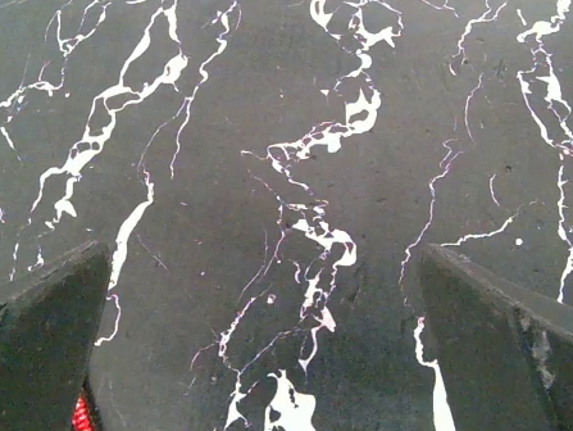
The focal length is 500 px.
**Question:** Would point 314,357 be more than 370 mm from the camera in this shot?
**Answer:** no

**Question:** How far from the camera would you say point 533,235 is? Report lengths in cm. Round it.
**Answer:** It's roughly 21 cm from the lens.

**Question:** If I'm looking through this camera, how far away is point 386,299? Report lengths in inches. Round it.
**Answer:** Roughly 8 in from the viewpoint.

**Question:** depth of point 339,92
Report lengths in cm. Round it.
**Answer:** Somewhere near 25 cm.

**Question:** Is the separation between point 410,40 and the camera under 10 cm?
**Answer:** no

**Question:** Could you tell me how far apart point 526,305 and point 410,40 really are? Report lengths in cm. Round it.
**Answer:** Just about 20 cm.

